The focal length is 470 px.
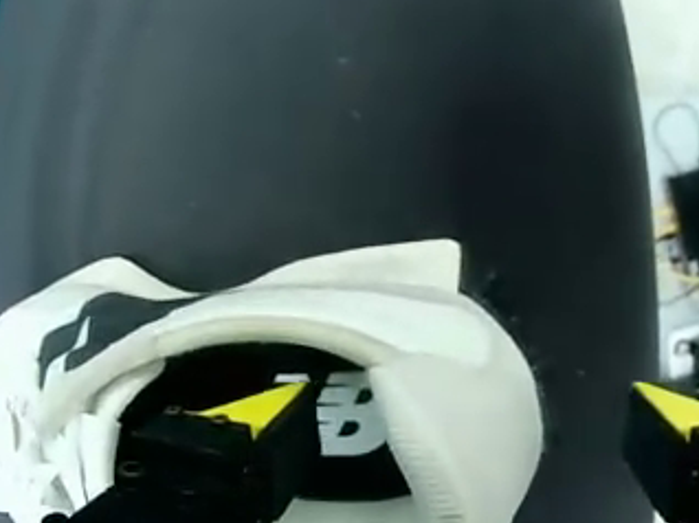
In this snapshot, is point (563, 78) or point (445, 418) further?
point (563, 78)

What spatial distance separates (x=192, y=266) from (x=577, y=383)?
17.0 cm

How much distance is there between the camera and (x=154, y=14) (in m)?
0.194

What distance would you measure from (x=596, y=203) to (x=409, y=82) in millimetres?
89

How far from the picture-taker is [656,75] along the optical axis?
756mm

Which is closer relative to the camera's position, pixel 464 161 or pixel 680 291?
pixel 464 161

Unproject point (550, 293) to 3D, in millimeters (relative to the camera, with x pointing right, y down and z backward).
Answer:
(78, 13, -169)

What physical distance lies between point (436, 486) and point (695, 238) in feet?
2.905

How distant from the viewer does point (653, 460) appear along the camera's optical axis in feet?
0.256

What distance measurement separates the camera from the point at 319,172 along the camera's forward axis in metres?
0.182

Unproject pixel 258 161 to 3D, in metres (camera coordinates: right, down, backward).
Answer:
(-0.039, -0.040, -0.187)

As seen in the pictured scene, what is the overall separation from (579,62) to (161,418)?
7.31 inches

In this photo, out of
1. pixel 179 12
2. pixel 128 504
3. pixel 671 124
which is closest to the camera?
pixel 128 504

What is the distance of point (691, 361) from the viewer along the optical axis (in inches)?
27.80

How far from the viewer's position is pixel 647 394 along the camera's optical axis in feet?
0.279

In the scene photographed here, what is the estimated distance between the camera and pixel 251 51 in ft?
0.606

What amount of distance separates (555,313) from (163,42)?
0.214 m

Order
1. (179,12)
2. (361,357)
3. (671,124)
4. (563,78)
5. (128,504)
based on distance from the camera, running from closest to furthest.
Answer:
(128,504) → (361,357) → (563,78) → (179,12) → (671,124)

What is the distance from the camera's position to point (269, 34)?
182 millimetres

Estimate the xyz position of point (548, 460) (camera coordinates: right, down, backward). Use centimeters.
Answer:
(8.0, 8.9, -17.5)

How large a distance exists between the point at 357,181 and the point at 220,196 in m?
0.060

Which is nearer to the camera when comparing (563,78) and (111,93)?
(563,78)

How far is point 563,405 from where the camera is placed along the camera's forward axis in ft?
0.564
